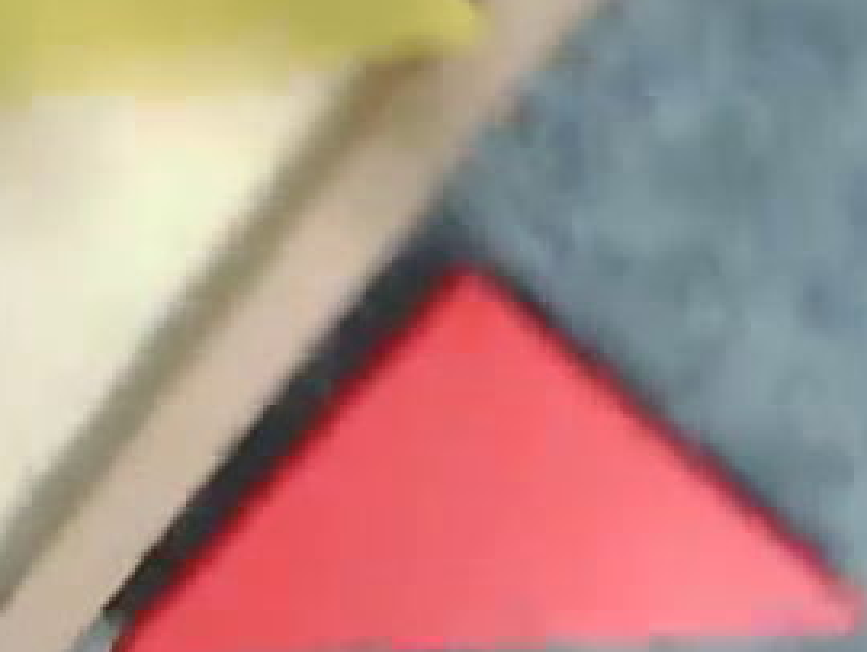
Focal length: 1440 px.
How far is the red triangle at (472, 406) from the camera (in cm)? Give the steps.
Physical size ≈ 4.7 cm
Edge pixels: (465, 274), (487, 649)
Size in the image = sqrt((487 - 465)^2 + (649 - 274)^2) = 376 px
Depth = focal length * physical size / size in the image = 1440 * 4.7 / 376 = 18.0 cm
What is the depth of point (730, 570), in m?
0.176
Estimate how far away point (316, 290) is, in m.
0.165
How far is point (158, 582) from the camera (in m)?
0.188
